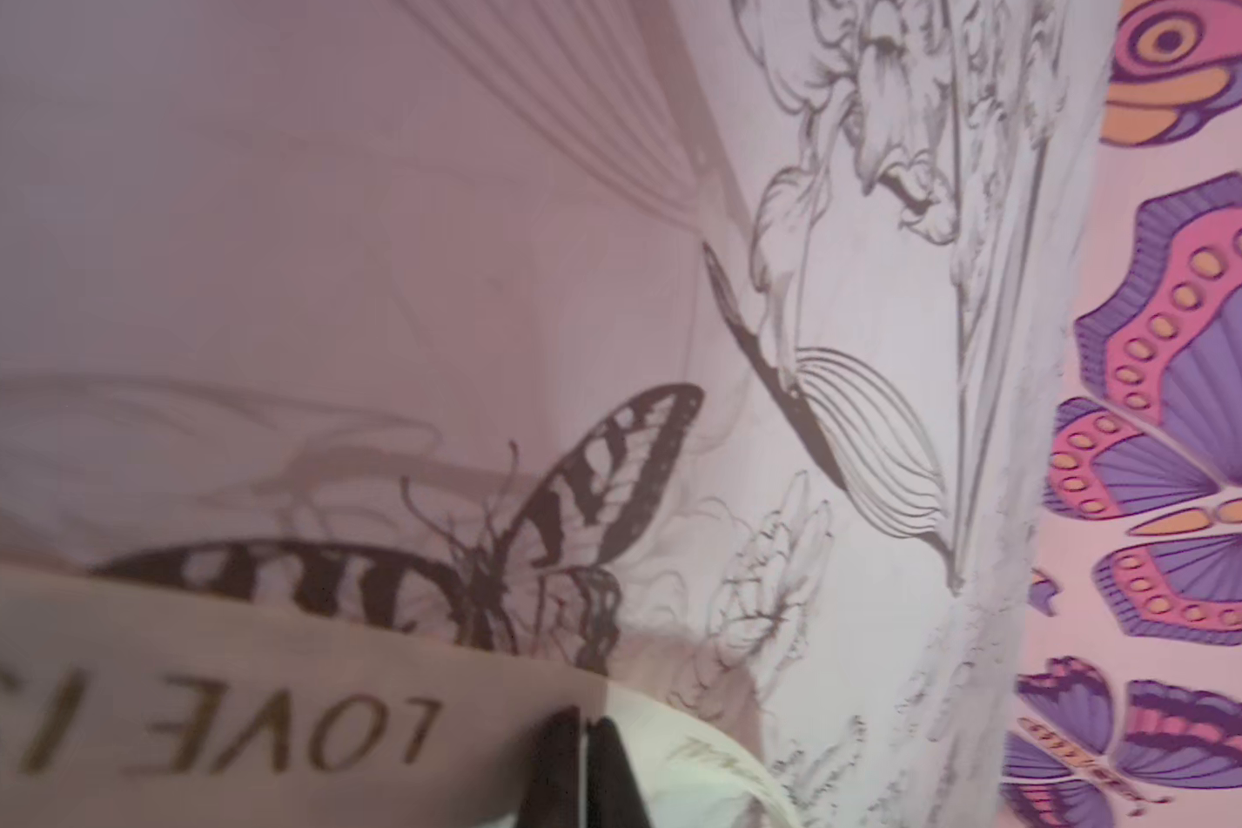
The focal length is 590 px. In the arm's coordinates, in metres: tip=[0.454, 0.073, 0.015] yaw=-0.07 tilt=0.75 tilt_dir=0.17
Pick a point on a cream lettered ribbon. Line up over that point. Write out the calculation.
Cream lettered ribbon: at (19, 717)
Where the gripper would land: (560, 741)
Gap right in the picture ≈ -0.058 m
Gap up in the picture ≈ 0.040 m
Picture right, in the arm's axes = (cos(yaw), sin(yaw)) = (cos(-0.07), sin(-0.07)) = (0.998, -0.070)
Picture up, in the arm's axes = (-sin(yaw), cos(yaw)) = (0.070, 0.998)
Move = gap right × picture right + gap up × picture up = -0.058 × (0.998, -0.070) + 0.040 × (0.070, 0.998) = (-0.055, 0.044) m
New position = tip + move = (0.454, 0.073) + (-0.055, 0.044) = (0.399, 0.117) m
Distance to move = √((-0.055)² + 0.044²) = 0.070 m
Lined up before moving (within 0.02 m)? 0.070 ≥ 0.02, so no
